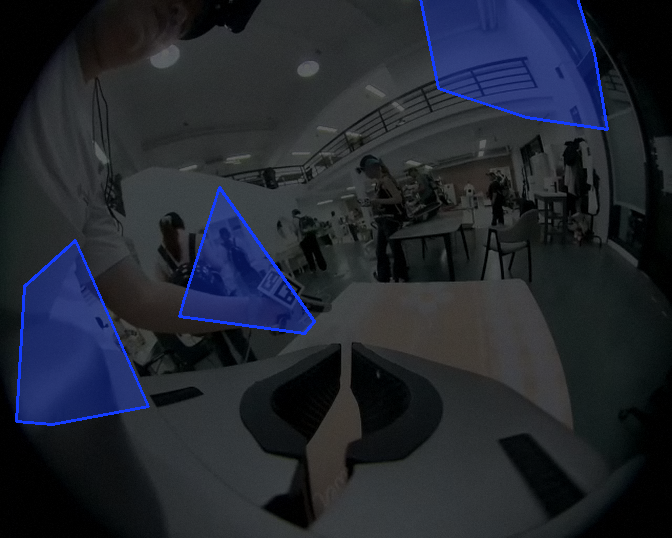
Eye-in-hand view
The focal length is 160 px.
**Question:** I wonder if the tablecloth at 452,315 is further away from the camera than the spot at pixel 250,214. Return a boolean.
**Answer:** false

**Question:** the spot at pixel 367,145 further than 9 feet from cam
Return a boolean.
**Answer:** true

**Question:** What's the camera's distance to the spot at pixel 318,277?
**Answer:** 10.5 feet

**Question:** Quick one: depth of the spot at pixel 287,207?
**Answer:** 12.7 feet

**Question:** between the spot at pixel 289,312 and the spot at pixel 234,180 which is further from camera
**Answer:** the spot at pixel 234,180

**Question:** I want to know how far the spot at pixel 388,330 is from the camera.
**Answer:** 1.4 feet

